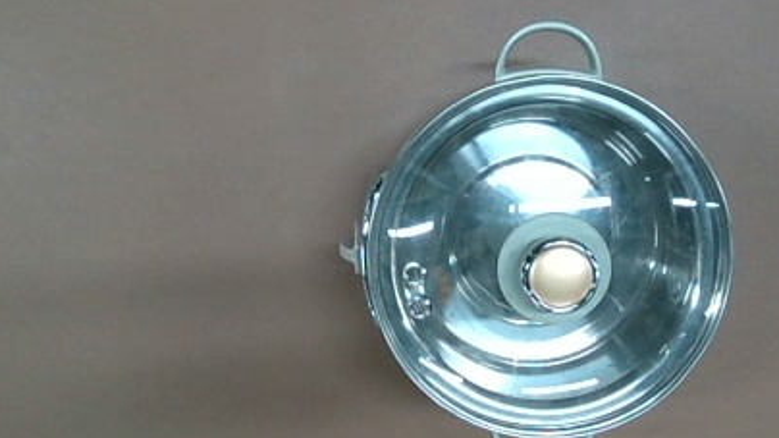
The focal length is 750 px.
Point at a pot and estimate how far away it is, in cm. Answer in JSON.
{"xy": [540, 251], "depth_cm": 44.7}
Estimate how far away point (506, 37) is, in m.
0.604
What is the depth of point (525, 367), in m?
0.544
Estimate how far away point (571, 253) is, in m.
0.444
